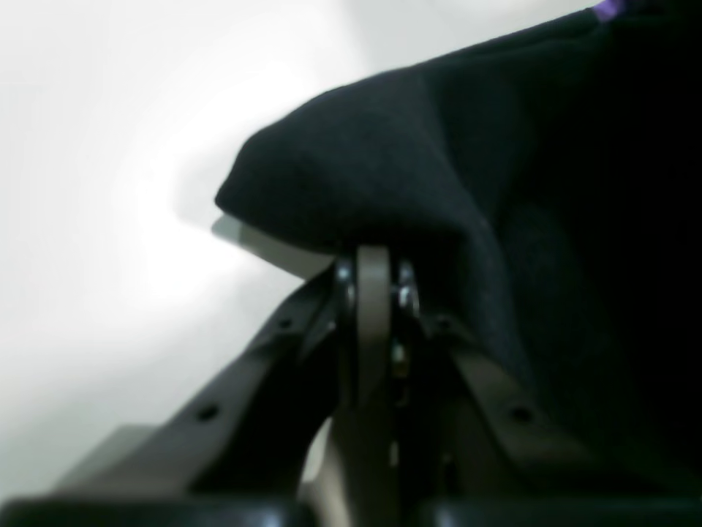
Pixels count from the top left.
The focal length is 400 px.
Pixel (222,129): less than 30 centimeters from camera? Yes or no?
yes
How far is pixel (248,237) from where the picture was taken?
12 centimeters
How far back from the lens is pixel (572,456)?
5 centimeters
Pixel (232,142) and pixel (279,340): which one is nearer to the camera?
pixel (279,340)
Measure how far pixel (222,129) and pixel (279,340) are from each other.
7 centimeters
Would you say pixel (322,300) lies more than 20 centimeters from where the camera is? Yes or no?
no
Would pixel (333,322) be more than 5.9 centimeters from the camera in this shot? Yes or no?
yes
